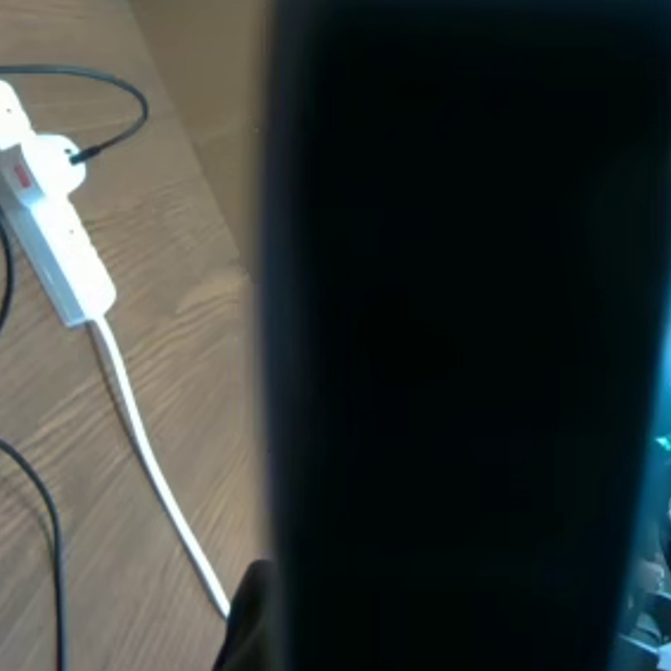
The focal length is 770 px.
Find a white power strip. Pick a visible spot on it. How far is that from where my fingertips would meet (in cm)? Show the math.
Where the fingertips would meet: pixel (373, 530), depth ≈ 9.5 cm
White power strip: pixel (34, 176), depth ≈ 58.3 cm
Ahead = object depth - fingertip depth = 58.3 - 9.5 = 48.8 cm
Right of the fingertips ≈ -26.3 cm
Down from the fingertips ≈ -9.5 cm
Straight-line distance = √(ahead² + right² + down²) = √(48.8² + (-26.3)² + (-9.5)²) = 56.2 cm
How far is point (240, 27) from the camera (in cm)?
102.0
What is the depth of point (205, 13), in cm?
101.9
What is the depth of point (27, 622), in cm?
48.4
